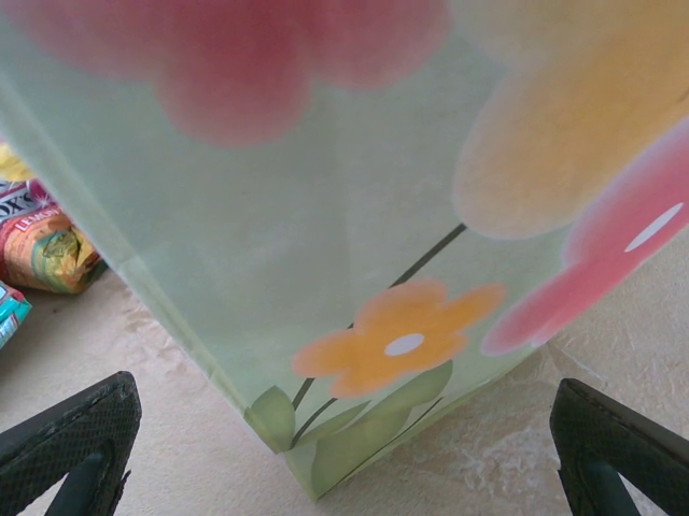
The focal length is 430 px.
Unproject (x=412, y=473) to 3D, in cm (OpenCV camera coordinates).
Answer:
(2.4, 7.2, 14.0)

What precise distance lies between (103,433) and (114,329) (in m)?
0.120

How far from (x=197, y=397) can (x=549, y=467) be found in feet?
0.417

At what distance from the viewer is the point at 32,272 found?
0.177m

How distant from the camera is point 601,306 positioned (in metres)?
0.170

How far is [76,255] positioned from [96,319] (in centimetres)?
3.2

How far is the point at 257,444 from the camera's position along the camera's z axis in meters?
0.151

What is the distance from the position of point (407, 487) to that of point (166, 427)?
0.090m

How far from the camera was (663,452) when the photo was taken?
0.220ft

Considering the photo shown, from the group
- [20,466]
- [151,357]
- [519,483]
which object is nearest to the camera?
[20,466]

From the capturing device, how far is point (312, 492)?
0.439ft

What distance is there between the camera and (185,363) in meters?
0.173

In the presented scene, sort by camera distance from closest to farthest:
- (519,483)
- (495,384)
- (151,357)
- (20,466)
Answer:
(20,466) < (519,483) < (495,384) < (151,357)

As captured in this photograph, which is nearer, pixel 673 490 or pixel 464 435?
pixel 673 490

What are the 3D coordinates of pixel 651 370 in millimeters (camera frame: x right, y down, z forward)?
(112, 42, 152)

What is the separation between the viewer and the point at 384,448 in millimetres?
140

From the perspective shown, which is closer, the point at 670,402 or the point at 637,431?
the point at 637,431

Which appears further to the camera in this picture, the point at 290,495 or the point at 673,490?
the point at 290,495

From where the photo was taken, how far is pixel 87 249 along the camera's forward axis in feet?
0.593

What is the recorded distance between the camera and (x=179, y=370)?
171mm

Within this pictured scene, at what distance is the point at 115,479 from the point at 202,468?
0.070 metres

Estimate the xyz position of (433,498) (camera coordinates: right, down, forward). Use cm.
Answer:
(2.9, 7.8, 13.5)
